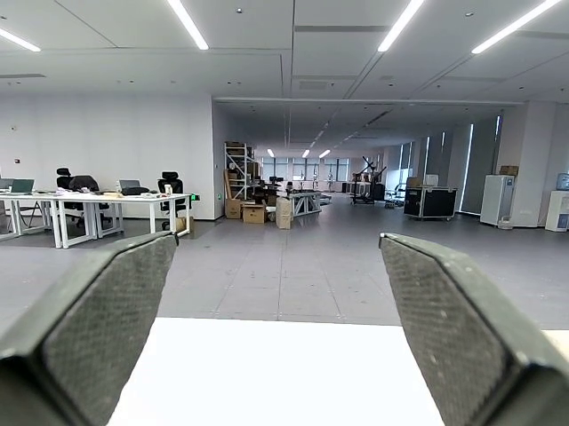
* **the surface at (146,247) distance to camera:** 3 inches
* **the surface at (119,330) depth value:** 3 inches
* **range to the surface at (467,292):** 2 inches
